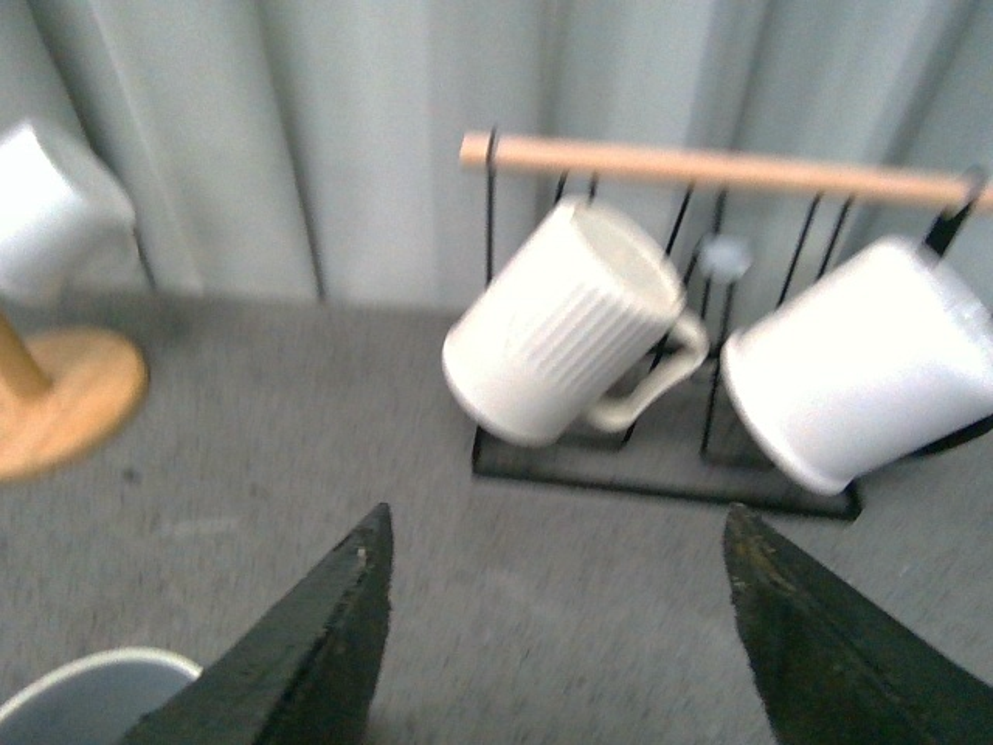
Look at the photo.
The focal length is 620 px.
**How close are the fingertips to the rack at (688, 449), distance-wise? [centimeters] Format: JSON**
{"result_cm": 30.0}

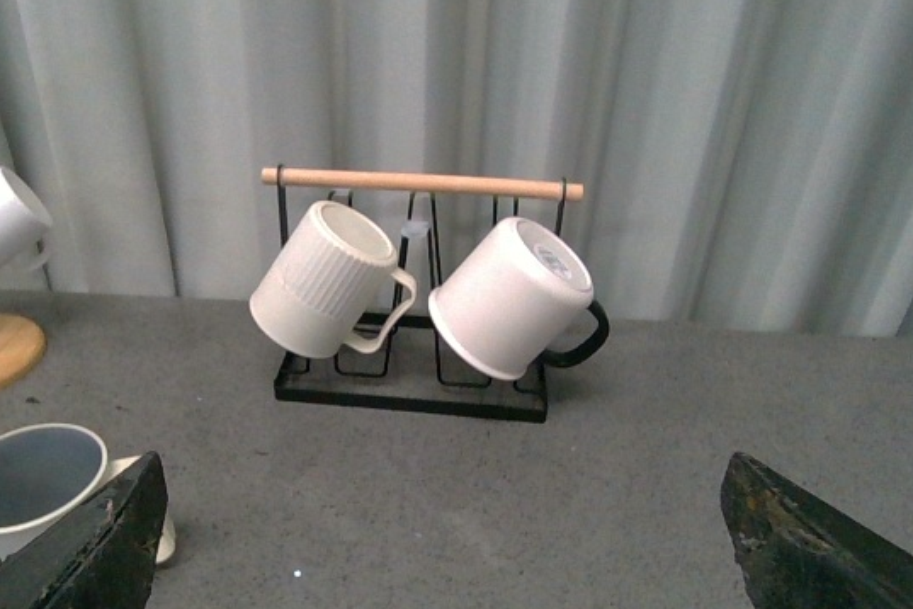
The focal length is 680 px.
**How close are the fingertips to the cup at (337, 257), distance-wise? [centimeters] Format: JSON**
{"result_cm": 38.4}

